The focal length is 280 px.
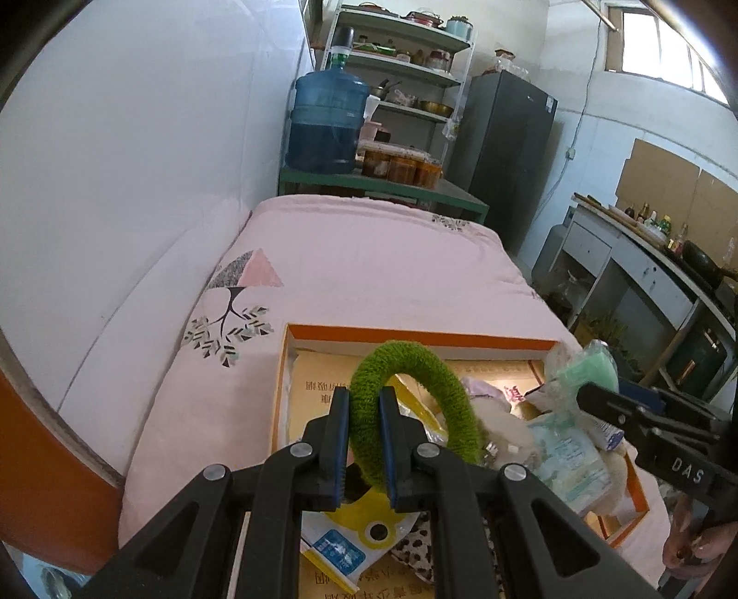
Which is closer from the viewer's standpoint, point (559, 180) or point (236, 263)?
point (236, 263)

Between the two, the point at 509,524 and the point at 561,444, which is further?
the point at 561,444

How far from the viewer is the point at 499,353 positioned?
0.267 meters

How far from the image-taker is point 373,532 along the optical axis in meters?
0.105

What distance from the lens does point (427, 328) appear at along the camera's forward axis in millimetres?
301

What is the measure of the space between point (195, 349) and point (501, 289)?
0.429m

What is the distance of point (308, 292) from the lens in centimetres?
31.2

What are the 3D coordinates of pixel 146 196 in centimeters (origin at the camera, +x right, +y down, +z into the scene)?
(-17.3, -9.9, 15.7)

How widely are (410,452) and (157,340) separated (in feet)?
0.783

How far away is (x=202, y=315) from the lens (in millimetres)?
259

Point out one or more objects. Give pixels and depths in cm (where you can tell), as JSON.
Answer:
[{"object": "pink bedspread", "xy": [369, 258], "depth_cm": 40.2}, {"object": "kitchen counter", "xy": [646, 258]}, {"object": "orange-rimmed box", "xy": [415, 335]}, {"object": "fuzzy green ring", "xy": [425, 373]}, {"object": "white wall", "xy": [139, 161]}, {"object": "yellow packet", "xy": [355, 539], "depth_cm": 10.0}]

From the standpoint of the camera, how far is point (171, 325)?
0.232 metres

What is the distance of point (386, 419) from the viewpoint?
0.092 meters

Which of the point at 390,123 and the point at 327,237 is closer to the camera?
the point at 327,237

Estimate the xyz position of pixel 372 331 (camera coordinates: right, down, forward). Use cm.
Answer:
(0.5, 0.8, 23.0)

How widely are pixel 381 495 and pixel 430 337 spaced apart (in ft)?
0.488

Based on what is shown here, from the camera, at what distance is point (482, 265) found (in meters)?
0.474

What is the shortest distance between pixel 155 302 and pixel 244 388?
0.115 metres
